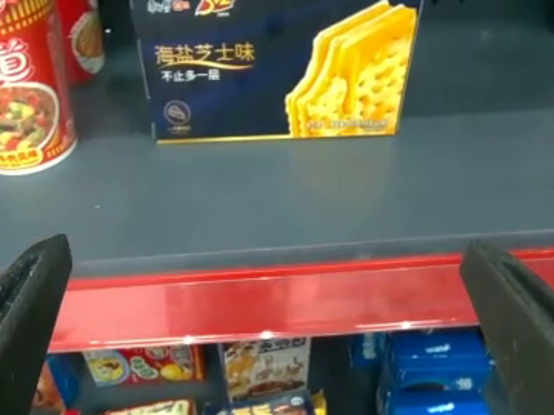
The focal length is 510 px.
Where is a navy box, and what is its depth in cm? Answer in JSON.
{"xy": [276, 69], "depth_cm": 29.8}
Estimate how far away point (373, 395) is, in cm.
64.2
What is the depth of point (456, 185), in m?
0.294
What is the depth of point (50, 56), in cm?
28.2
